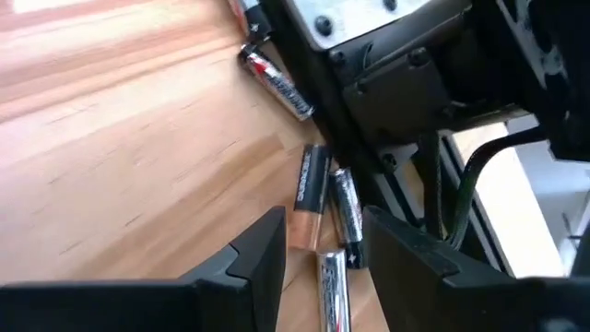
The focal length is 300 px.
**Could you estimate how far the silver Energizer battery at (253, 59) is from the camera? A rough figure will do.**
Looks like 0.14 metres.

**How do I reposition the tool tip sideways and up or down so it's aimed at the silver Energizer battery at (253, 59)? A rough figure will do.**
Just 0.03 metres to the left and 0.05 metres up.

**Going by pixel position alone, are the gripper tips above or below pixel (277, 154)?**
The gripper tips appear below pixel (277, 154) in the camera image.

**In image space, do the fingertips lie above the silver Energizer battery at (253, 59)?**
No.

